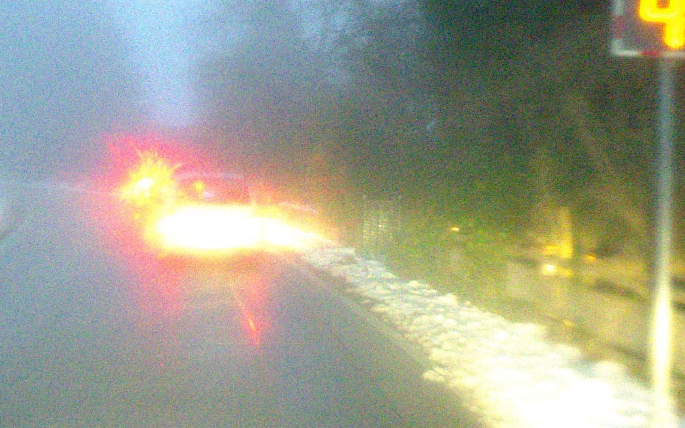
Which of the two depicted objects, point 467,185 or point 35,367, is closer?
point 35,367

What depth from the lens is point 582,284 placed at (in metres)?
12.8

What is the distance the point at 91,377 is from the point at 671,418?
15.7 ft

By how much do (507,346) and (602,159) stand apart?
2.91 m

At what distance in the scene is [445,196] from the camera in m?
19.8

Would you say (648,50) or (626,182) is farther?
(626,182)

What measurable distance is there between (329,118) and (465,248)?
1696 cm

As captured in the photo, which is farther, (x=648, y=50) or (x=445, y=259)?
(x=445, y=259)

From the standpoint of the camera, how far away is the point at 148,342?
14042 millimetres

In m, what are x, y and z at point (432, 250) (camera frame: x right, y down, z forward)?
(1.17, 0.46, 20.89)

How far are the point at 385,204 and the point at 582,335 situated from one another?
41.2 ft

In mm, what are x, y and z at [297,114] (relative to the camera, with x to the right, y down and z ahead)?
(-1134, -2469, 40149)

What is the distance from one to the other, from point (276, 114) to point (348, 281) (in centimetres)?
1923

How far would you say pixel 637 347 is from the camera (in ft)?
36.7

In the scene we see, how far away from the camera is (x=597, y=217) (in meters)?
12.1

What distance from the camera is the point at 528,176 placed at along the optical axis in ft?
50.3

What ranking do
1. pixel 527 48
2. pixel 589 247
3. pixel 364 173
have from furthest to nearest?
pixel 364 173, pixel 589 247, pixel 527 48

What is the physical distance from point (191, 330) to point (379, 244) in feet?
38.3

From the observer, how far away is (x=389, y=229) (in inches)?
978

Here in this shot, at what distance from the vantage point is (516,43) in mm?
12415

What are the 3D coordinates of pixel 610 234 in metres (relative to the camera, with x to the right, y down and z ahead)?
(1.98, 0.15, 11.93)

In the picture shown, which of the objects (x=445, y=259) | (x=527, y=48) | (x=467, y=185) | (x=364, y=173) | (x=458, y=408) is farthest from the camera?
(x=364, y=173)

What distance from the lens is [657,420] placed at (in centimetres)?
970
